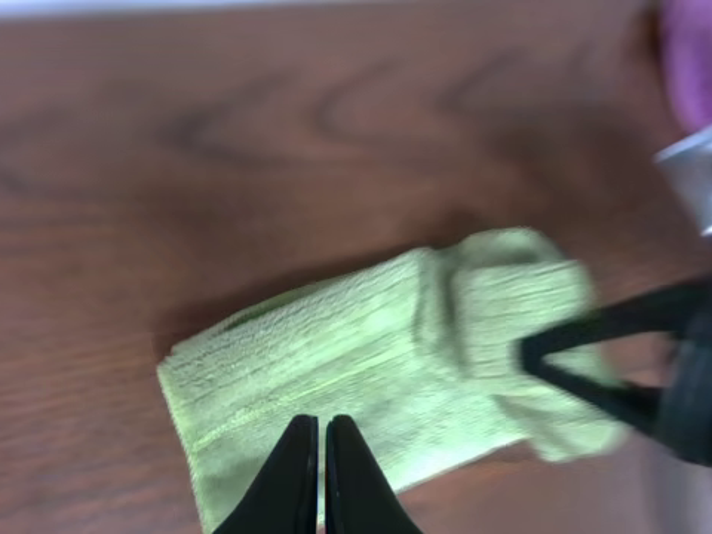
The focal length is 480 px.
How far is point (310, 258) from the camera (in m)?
0.29
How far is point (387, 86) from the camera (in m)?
0.34
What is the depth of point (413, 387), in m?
0.27
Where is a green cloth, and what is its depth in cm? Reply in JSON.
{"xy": [380, 346], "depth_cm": 27.0}
